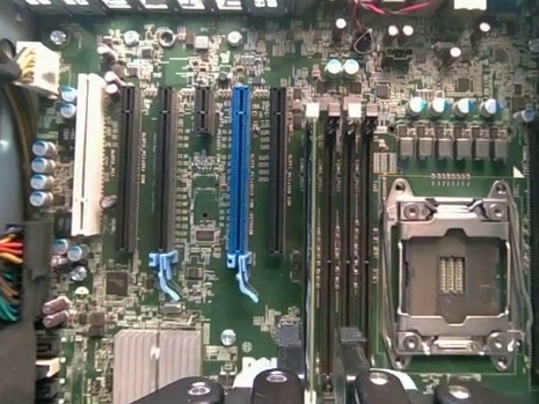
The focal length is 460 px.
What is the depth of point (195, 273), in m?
0.25
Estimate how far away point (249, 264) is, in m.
0.25
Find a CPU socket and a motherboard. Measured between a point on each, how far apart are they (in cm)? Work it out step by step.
CPU socket: at (451, 305), depth: about 24.7 cm
Motherboard: at (253, 183), depth: about 25.4 cm
Gap across the image: about 12.7 cm
Depth gap = 25.4 - 24.7 = 0.7 cm
Straight-line distance = sqrt(gap across the image^2 + depth gap^2) = sqrt(12.7^2 + 0.7^2) = 12.7 cm
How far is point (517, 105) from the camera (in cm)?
25.7
